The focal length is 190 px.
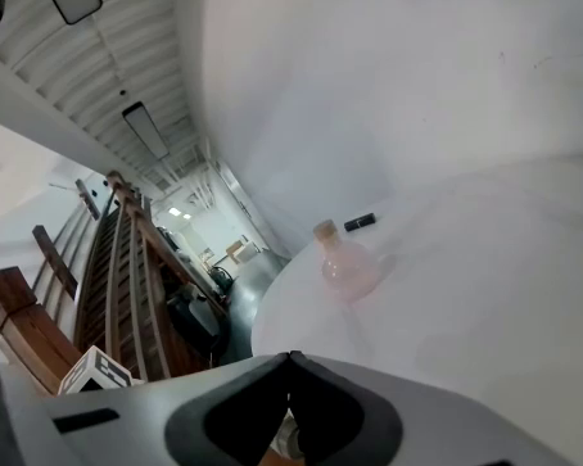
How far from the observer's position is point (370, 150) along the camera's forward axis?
627 mm

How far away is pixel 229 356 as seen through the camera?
159.7 centimetres

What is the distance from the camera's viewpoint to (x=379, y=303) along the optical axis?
21.2 centimetres

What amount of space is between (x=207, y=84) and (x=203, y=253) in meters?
3.538

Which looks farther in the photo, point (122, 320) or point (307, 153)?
point (122, 320)

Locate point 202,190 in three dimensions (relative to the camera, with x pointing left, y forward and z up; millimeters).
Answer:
(1972, 4107, 971)

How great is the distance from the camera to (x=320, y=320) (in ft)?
0.813

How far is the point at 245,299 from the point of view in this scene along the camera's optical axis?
2600mm

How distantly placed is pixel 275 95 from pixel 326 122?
331 millimetres

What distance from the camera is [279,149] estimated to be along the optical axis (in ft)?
3.739

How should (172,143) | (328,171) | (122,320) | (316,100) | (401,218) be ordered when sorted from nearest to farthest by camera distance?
(401,218) < (316,100) < (328,171) < (122,320) < (172,143)

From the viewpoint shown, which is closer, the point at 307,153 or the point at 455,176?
the point at 455,176

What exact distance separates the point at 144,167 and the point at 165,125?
2.985 feet

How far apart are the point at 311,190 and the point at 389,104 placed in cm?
69.8

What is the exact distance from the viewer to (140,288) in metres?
1.373

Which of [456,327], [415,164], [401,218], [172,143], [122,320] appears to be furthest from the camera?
[172,143]

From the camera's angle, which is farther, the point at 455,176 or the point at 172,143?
the point at 172,143

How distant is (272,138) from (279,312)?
1.064 m

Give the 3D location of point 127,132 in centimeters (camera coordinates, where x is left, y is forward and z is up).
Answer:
(189.6, 178.5, 123.0)

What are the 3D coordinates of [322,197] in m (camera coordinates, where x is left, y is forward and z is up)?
(-0.175, 1.078, 0.202)

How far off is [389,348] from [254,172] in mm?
1786

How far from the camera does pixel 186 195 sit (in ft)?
13.048

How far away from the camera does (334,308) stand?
253 millimetres
